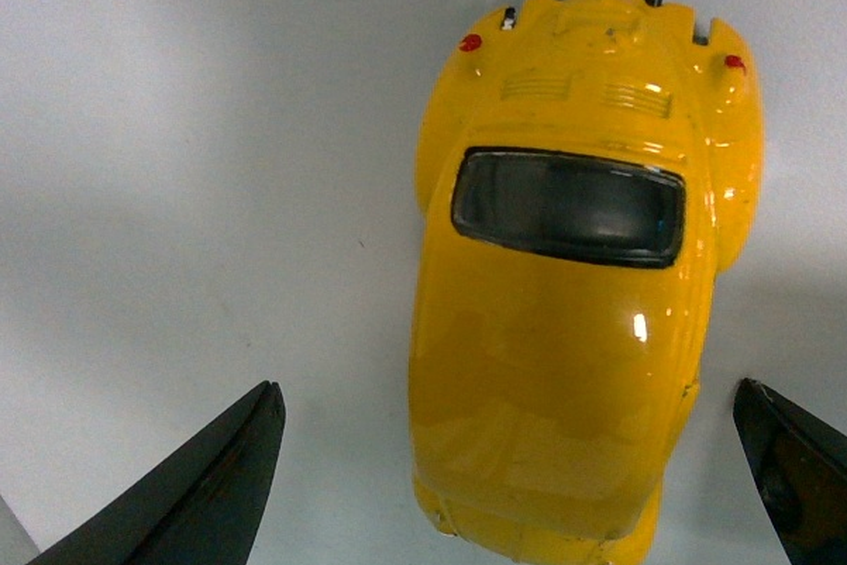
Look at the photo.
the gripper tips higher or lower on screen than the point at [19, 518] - higher
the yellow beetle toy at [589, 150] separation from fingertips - 0.052 metres
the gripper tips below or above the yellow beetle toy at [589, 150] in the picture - below
